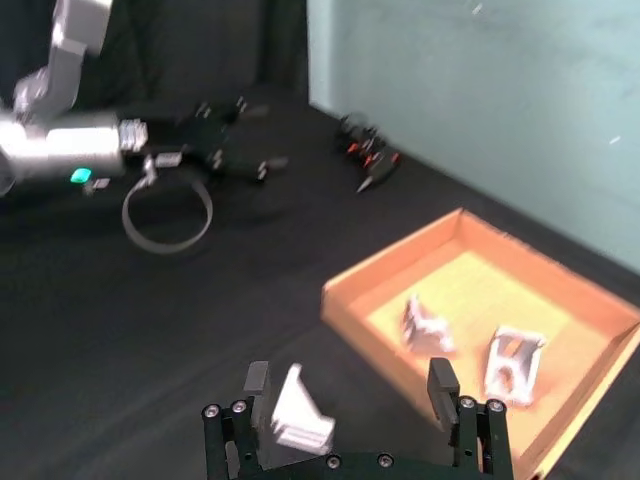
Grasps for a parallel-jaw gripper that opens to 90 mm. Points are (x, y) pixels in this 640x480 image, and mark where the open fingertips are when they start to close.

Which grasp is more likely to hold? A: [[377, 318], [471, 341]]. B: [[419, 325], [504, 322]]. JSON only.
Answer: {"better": "A", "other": "slips"}

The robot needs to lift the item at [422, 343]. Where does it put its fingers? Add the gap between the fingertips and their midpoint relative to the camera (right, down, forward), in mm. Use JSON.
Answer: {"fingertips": [[388, 317], [456, 346]], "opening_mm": 61, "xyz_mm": [89, 79, 342]}

